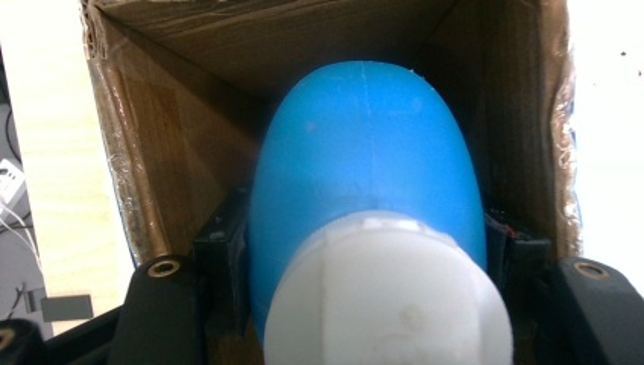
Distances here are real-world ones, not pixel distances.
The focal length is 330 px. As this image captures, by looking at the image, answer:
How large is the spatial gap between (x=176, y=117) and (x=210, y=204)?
2.7 centimetres

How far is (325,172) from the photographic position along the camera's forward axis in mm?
71

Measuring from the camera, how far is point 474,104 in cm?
8.5

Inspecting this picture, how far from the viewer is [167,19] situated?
0.08 metres

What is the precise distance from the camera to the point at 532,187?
0.07 meters

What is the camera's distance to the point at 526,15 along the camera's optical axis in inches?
2.75

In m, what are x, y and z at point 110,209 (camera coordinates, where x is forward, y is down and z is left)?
(0.259, 0.021, 0.167)

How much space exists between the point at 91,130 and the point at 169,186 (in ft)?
0.72

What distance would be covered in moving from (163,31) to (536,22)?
0.281 ft

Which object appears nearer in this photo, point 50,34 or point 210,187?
point 210,187

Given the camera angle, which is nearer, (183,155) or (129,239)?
(129,239)

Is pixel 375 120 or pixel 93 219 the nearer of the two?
pixel 375 120

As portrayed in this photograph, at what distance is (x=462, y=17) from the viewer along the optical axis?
99mm

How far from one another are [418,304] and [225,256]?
4.0cm

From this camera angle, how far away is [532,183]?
7.7 cm

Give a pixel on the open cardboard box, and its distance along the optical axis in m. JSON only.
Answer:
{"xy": [138, 152], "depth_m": 0.076}

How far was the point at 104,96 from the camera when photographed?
0.231 ft

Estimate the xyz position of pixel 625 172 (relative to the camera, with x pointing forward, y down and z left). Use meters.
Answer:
(0.220, -0.007, -0.205)
